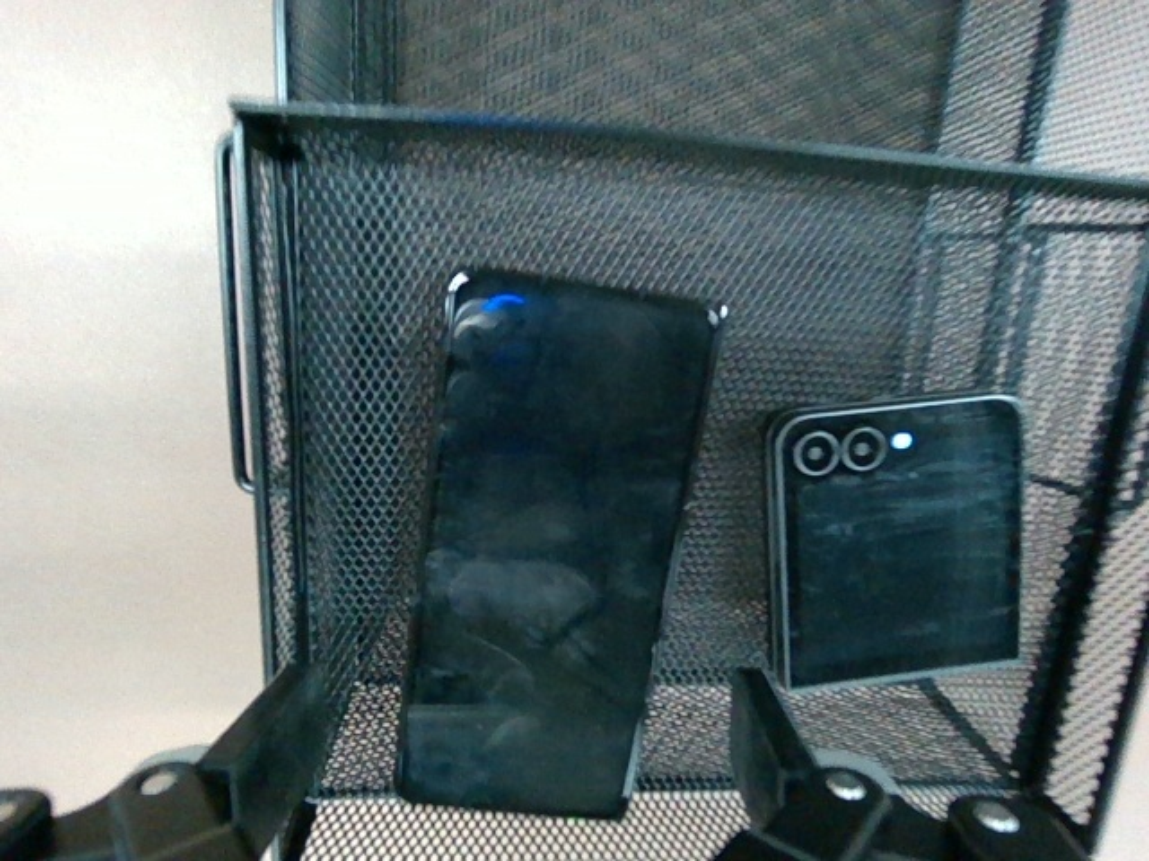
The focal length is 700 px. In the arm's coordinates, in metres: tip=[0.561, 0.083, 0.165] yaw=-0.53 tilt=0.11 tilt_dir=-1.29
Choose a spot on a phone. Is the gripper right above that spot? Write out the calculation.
Phone: at (577, 386)
Spot straight below the gripper: (530, 624)
Error right in the image ≈ 0.014 m
Error up in the image ≈ 0.067 m
Image right, in the arm's axes = (cos(yaw), sin(yaw)) = (cos(-0.53), sin(-0.53)) = (0.863, -0.506)
Image up, in the arm's axes = (-sin(yaw), cos(yaw)) = (0.506, 0.863)
Move = error right × image right + error up × image up = 0.014 × (0.863, -0.506) + 0.067 × (0.506, 0.863) = (0.046, 0.051) m
New position = tip + move = (0.561, 0.083) + (0.046, 0.051) = (0.607, 0.134) m
Length of the move = √(0.046² + 0.051²) = 0.069 m
Lined up (within 0.02 m)? 0.069 ≥ 0.02, so no
